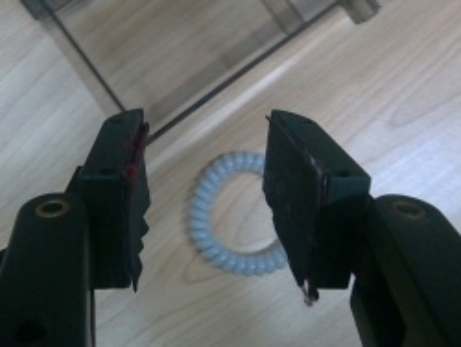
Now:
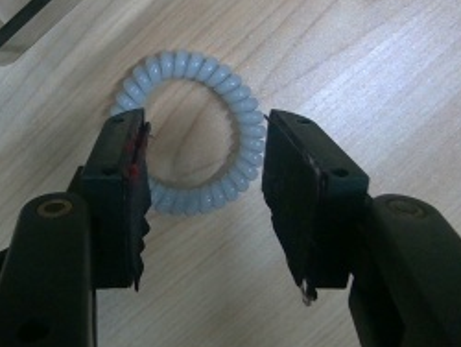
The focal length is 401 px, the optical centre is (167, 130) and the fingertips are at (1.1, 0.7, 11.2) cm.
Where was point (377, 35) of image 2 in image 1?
[398, 152]
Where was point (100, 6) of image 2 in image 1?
[194, 115]
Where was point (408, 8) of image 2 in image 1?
[423, 134]
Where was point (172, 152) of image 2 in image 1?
[236, 225]
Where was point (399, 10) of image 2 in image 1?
[416, 134]
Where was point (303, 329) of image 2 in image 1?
out of view
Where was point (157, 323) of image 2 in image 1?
out of view
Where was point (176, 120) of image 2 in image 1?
[241, 203]
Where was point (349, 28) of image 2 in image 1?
[376, 145]
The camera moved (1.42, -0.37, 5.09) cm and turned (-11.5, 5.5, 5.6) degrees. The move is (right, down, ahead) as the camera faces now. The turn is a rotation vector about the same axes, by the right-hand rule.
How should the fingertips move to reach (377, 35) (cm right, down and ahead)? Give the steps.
In image 1: (398, 152)
Lens distortion: small
Without the rotation = (398, 152) rotated by (11.5, -5.5, -5.6) degrees = (349, 52)
Parallax in x = 349 − 377 = -28 px
Pixels from centre = 349 − 167 = 182 px
Depth = (focal length × move right − pixels from centre × move ahead) ÷ parallax = (401 × 1.42 − 182 × 5.09) ÷ (-28) = (569.42 − 926.38) ÷ (-28) = -356.96 ÷ (-28) = 12.7 cm
Right of the camera = (x − centre x) × depth ÷ focal length = (377 − 167) × 12.7 ÷ 401 = 6.7 cm
Down from the camera = (y − centre y) × depth ÷ focal length = (35 − 130) × 12.7 ÷ 401 = -3.0 cm
Offset = (right, down, depth) − fingertips = (6.7, -3.0, 12.7) − (1.1, 0.7, 11.2) = (5.6, -3.7, 1.5) cm
Would the fingertips close on that exact spot? no
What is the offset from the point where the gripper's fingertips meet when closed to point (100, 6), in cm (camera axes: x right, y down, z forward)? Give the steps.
In image 1: (194, 115)
Lens distortion: small
Without the rotation = (194, 115) rotated by (11.5, -5.5, -5.6) degrees = (150, 32)
Parallax in x = 150 − 100 = 50 px
Pixels from centre = 150 − 167 = -17 px
Depth = (focal length × move right − pixels from centre × move ahead) ÷ parallax = (401 × 1.42 − (-17) × 5.09) ÷ 50 = (569.42 − (-86.53)) ÷ 50 = 655.95 ÷ 50 = 13.1 cm
Right of the camera = (x − centre x) × depth ÷ focal length = (100 − 167) × 13.1 ÷ 401 = -2.2 cm
Down from the camera = (y − centre y) × depth ÷ focal length = (6 − 130) × 13.1 ÷ 401 = -4.1 cm
Offset = (right, down, depth) − fingertips = (-2.2, -4.1, 13.1) − (1.1, 0.7, 11.2) = (-3.3, -4.8, 1.9) cm
Would the fingertips close on that exact spot? no
